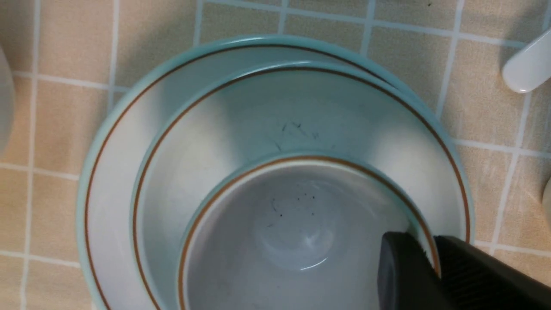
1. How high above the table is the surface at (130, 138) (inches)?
0.6
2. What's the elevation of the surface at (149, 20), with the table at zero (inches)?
0.0
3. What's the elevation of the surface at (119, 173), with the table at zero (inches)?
0.6
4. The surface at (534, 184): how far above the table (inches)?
0.0
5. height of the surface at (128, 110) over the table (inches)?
0.7
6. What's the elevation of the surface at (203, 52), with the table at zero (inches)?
0.7
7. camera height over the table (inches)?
7.1
